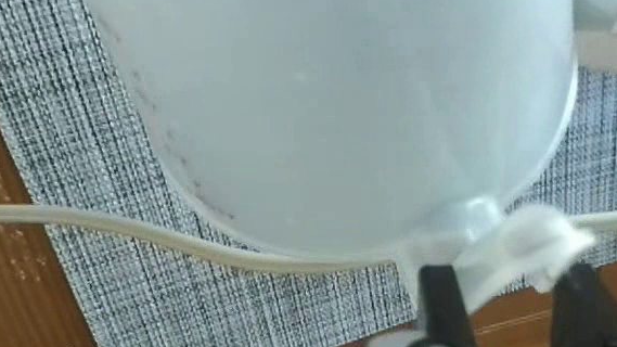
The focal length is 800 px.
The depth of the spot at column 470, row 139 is 6.7in.
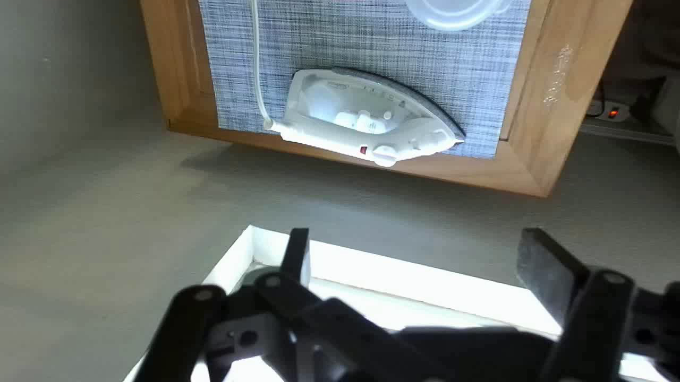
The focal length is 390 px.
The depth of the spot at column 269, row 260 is 26.0in.
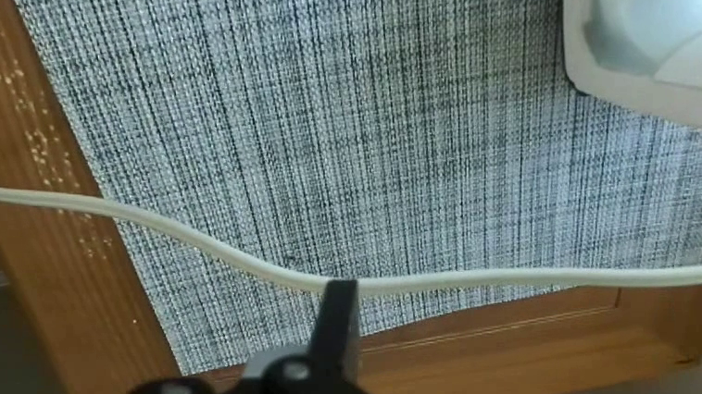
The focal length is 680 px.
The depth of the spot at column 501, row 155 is 13.6in.
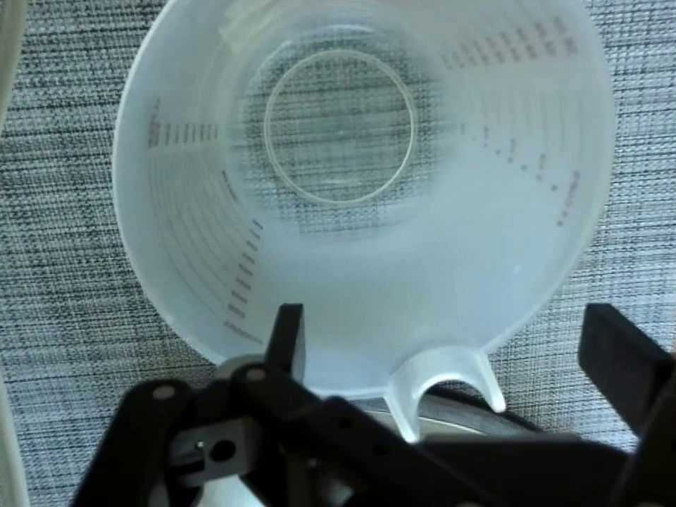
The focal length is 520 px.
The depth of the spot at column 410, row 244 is 9.8in.
